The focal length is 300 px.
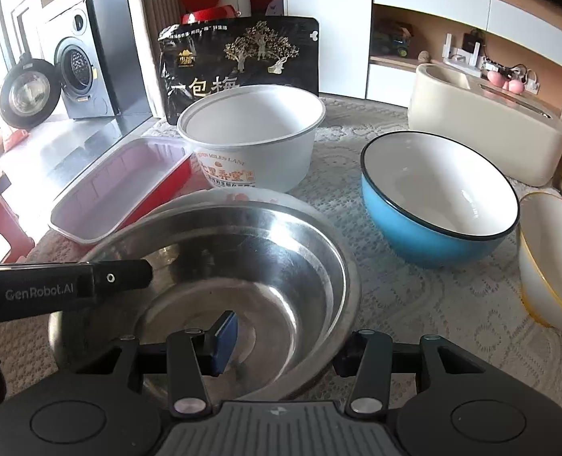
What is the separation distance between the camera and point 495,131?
0.986 ft

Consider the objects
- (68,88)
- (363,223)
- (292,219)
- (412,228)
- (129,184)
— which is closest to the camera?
(292,219)

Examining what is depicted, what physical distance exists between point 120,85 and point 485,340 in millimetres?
1921

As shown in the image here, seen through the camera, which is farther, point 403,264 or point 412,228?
point 403,264

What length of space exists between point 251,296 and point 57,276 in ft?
0.34

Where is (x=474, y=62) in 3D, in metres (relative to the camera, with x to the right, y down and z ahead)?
(1.131, -0.996, 1.291)

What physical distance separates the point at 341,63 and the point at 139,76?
1.09m

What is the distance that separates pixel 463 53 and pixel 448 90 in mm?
1566

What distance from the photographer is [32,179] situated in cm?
122.8

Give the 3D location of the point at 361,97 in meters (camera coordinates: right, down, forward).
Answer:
(0.439, -0.719, 1.494)

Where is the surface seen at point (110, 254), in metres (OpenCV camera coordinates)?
(-0.104, 0.015, 0.162)

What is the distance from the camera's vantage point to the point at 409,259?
225 millimetres

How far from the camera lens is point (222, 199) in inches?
6.74

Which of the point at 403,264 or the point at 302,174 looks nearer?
the point at 403,264

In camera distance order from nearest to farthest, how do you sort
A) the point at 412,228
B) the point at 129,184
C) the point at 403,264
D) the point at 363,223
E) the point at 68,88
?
the point at 412,228, the point at 403,264, the point at 363,223, the point at 129,184, the point at 68,88

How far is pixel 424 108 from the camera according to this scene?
0.34 metres

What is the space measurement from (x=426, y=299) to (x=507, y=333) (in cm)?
8.2

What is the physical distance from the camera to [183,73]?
38.5 cm

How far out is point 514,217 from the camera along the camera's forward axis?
0.18 meters

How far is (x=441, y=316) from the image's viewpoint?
0.20m

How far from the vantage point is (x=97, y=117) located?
1.65m

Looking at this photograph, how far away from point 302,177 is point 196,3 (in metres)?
1.40

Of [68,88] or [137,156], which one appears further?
[68,88]
